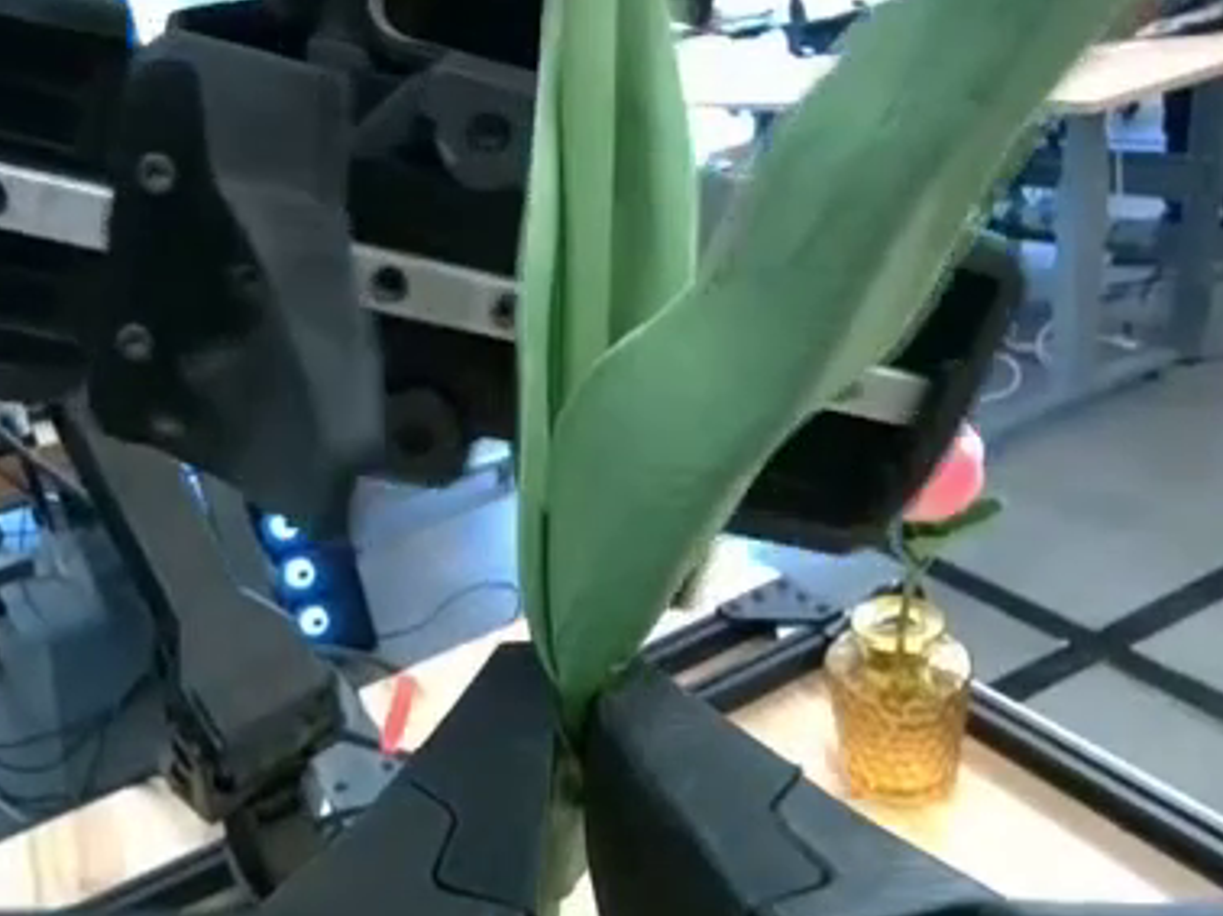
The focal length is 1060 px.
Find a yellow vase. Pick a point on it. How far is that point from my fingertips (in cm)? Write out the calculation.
Where the fingertips would meet: at (584, 697), depth: about 10.9 cm
Yellow vase: at (894, 658), depth: about 53.5 cm
Ahead = object depth - fingertip depth = 53.5 - 10.9 = 42.6 cm
Right of the fingertips: about 20.0 cm
Down from the fingertips: about 5.4 cm
Straight-line distance = sqrt(ahead^2 + right^2 + down^2) = sqrt(42.6^2 + 20.0^2 + 5.4^2) = 47.4 cm
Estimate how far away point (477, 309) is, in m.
0.169
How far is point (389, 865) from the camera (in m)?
0.062
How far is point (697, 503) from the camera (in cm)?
9.8
